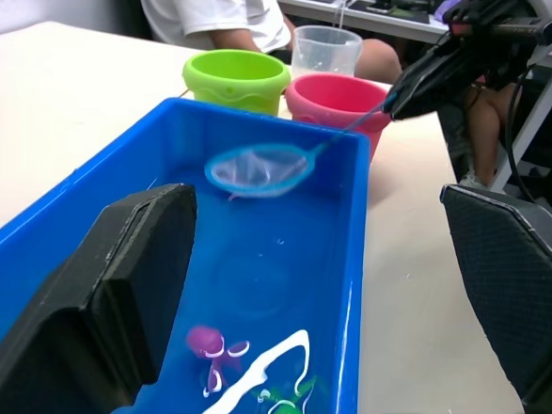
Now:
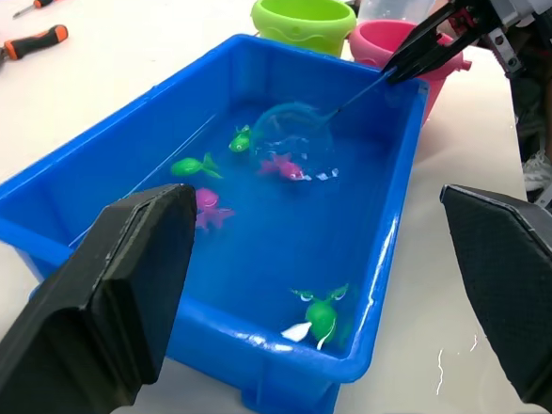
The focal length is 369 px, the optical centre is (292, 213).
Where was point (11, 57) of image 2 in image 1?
out of view
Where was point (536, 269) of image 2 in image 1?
on the gripper
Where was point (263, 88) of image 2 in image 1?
[202, 151]
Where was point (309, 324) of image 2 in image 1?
out of view
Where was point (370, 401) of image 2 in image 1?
out of view
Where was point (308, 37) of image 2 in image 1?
[244, 96]
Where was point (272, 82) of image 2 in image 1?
[210, 144]
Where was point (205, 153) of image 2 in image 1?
hidden
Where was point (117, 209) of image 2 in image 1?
on the gripper
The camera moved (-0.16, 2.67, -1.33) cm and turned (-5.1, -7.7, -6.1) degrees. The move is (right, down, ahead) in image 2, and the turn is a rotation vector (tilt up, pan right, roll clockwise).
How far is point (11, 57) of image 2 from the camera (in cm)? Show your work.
Match in image 1: out of view, so can't triangulate
Depth by eye ≈ 43.6 cm
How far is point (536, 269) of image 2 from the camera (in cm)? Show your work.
Match in image 1: it moves with the camera, so can't triangulate
Depth by eye ≈ 6.3 cm
